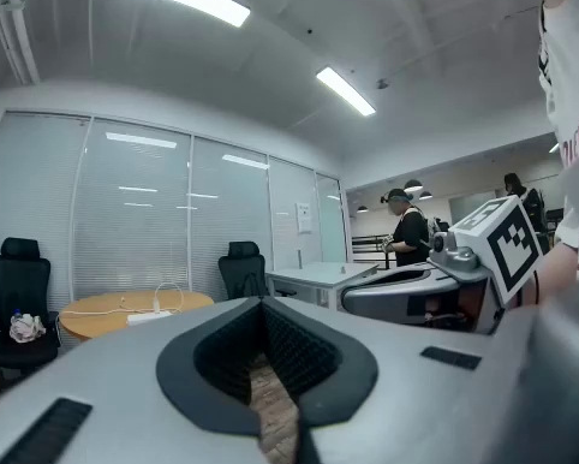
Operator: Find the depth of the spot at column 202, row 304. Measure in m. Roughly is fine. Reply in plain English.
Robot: The z-distance from the camera to the spot at column 202, row 304 is 1.1 metres.
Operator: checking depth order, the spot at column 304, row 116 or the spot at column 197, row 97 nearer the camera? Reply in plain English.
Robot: Checking the spot at column 304, row 116 against the spot at column 197, row 97, the one with less depth is the spot at column 197, row 97.
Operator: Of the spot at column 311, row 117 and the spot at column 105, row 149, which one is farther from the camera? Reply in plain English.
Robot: Between the spot at column 105, row 149 and the spot at column 311, row 117, the one lying at greater depth is the spot at column 311, row 117.
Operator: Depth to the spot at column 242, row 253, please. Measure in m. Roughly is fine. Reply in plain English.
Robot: The z-distance from the camera to the spot at column 242, row 253 is 1.8 metres.
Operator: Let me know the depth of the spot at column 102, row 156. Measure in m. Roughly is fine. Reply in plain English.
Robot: The z-distance from the camera to the spot at column 102, row 156 is 1.0 metres.
